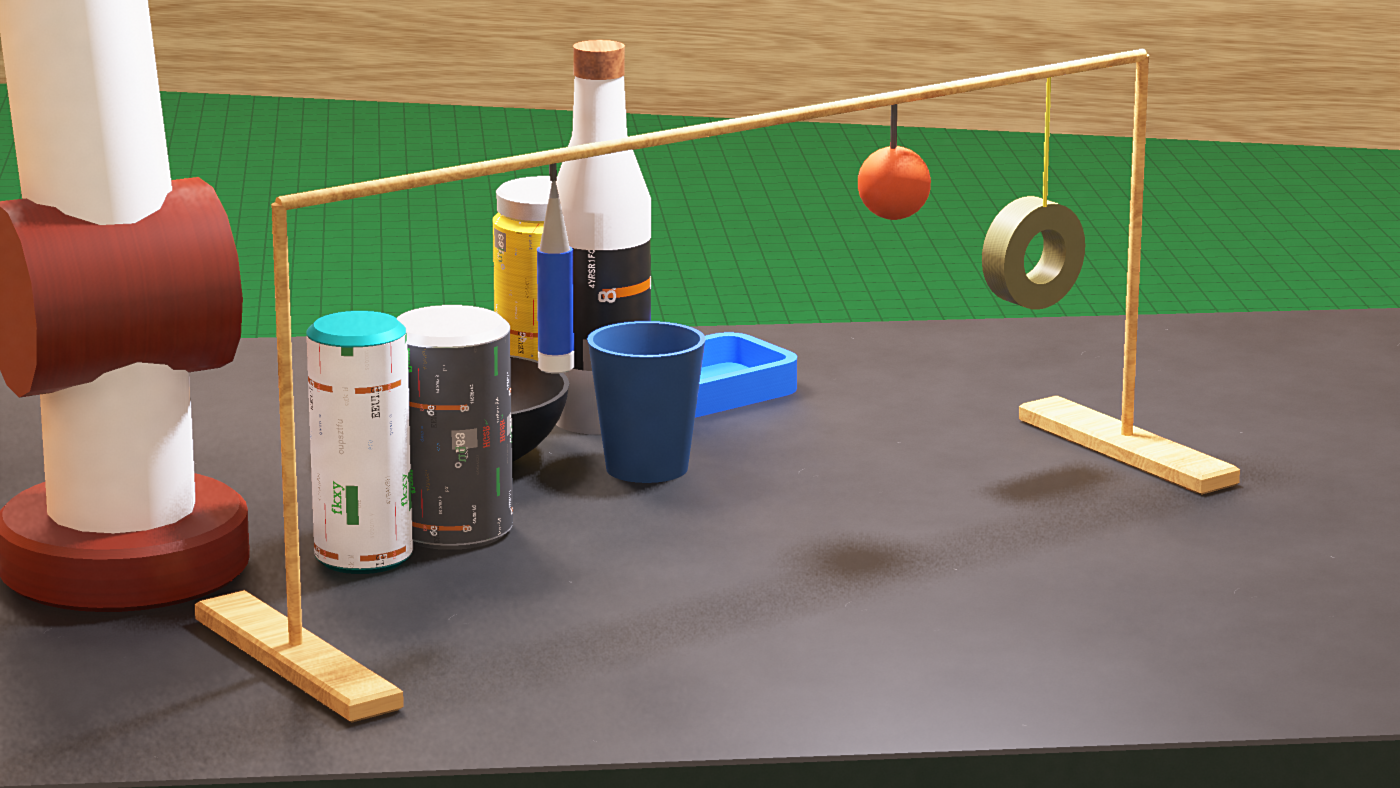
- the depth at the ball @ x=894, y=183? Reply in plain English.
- I'd estimate 1.88 metres.
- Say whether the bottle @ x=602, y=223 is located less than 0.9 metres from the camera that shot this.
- No
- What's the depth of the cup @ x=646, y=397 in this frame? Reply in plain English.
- Estimated at 1.99 metres.
